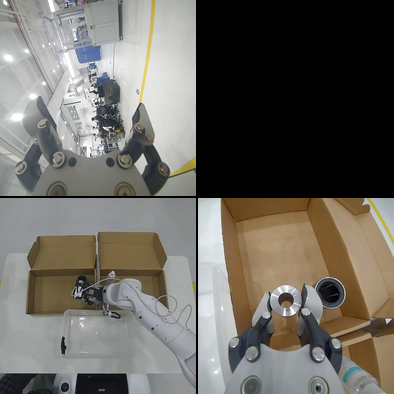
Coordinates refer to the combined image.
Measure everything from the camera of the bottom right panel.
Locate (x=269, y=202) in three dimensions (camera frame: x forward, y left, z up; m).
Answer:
(0.187, 0.064, 0.227)

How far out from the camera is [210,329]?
175 millimetres

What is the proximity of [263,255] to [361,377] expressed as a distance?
0.926ft

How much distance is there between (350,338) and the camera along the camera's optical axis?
0.15m

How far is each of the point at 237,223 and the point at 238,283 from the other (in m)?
0.18

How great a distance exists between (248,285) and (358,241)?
28.4cm

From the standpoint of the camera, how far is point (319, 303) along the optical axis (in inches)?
4.00

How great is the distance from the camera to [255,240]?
0.679 ft

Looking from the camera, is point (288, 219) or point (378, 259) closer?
point (288, 219)

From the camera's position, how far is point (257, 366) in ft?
0.17

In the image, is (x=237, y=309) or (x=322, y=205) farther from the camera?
(x=322, y=205)

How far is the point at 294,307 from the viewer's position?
0.11m

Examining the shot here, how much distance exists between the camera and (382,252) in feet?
0.92

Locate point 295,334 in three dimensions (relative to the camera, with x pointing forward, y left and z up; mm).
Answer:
(179, 2, -77)

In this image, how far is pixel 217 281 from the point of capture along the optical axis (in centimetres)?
10.0

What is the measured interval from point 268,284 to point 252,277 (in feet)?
0.14

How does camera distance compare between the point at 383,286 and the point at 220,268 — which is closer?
the point at 220,268
